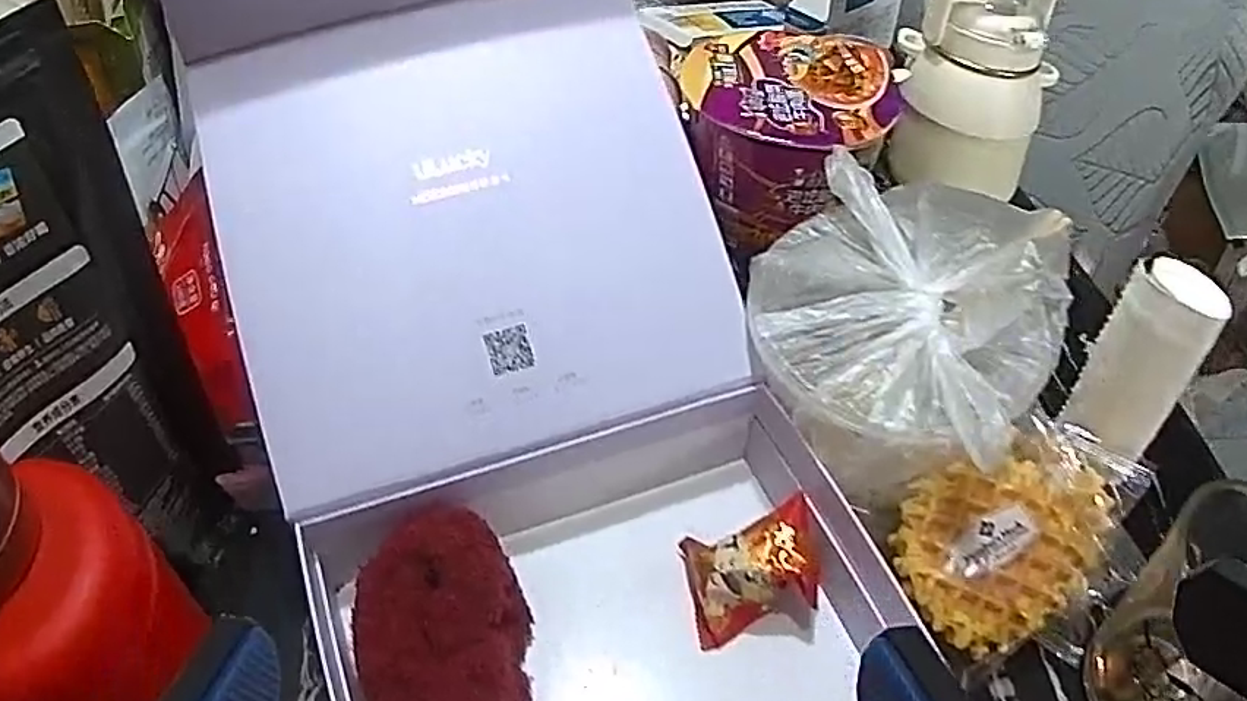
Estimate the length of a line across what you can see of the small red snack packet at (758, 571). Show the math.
True size ~ 6.0 cm
Edges: (691, 598), (819, 547)
Size in pixels = sqrt((819 - 691)**2 + (598 - 547)**2) = 138 px
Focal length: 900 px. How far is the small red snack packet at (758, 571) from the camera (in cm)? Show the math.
Distance from the camera = focal length * true size / size in pixels = 900 * 6.0 / 138 = 39.1 cm
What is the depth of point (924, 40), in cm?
51.7
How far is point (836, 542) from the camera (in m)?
0.37
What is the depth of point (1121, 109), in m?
0.58
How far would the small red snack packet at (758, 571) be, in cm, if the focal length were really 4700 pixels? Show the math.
Distance from the camera = focal length * true size / size in pixels = 4700 * 6.0 / 138 = 204.3 cm
